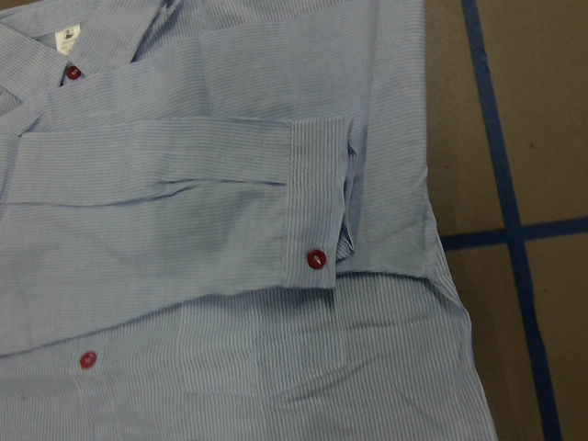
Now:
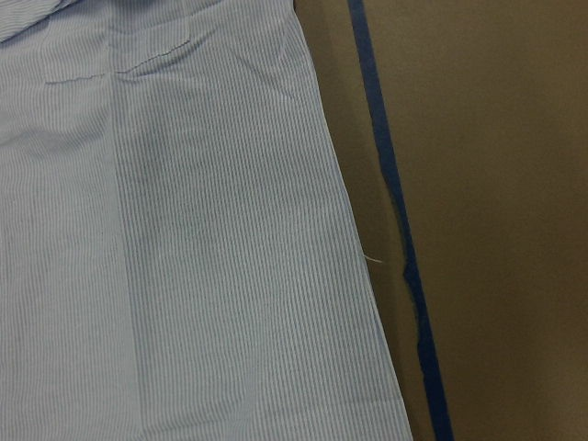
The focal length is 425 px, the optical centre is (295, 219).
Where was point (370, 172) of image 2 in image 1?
out of view
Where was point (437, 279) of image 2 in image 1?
out of view
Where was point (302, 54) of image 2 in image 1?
[478, 406]
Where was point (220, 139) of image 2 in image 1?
out of view
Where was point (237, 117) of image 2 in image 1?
out of view
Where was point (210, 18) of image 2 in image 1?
[369, 345]
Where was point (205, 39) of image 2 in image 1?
[364, 368]
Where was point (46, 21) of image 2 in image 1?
[181, 317]
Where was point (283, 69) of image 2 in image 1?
[455, 416]
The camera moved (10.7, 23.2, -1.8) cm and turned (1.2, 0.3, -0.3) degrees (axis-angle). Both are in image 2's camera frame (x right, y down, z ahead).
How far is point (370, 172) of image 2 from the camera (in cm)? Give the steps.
Match in image 1: out of view, so can't triangulate
Depth by eye ≈ 26.5 cm
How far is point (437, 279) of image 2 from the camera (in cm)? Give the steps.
Match in image 1: out of view, so can't triangulate
Depth by eye ≈ 24.7 cm
